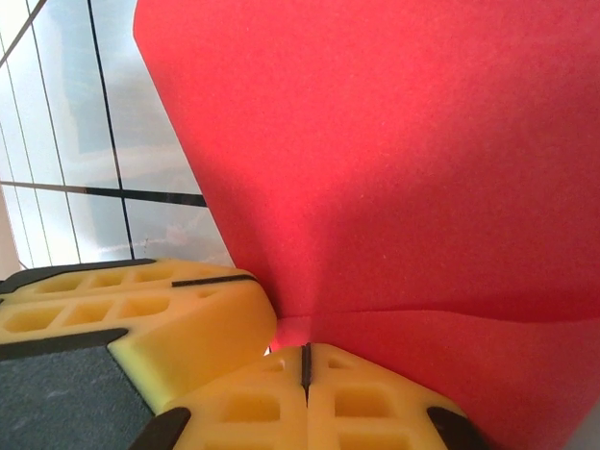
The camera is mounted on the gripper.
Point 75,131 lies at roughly 202 millimetres from the camera.
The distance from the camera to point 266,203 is 96 millimetres.
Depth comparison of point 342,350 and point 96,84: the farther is point 96,84.
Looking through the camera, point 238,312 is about 92 millimetres away.
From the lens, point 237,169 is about 102 millimetres away.
